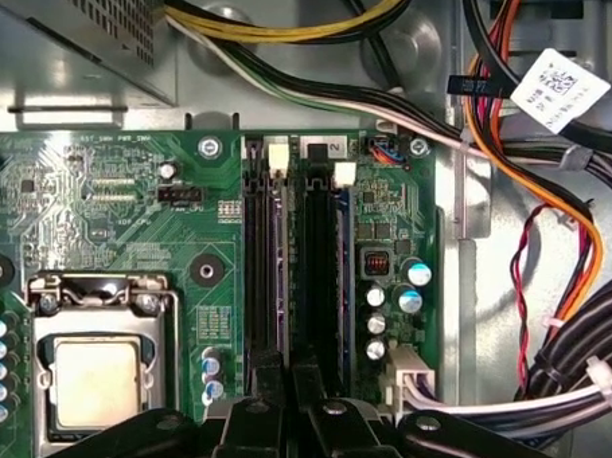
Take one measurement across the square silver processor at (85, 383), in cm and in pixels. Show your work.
Real size ≈ 3.0 cm
Edge pixels: (53, 383), (140, 383)
Apparent size = 140 - 53 = 87 px
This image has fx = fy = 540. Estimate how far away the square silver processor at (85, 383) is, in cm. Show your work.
Depth = focal length * real size / apparent size = 540 * 3.0 / 87 = 18.6 cm
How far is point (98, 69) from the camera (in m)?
0.11
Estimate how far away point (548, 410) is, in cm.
12.5
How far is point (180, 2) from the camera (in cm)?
17.4
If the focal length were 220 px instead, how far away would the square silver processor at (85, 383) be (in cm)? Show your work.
Depth = focal length * real size / apparent size = 220 * 3.0 / 87 = 7.6 cm
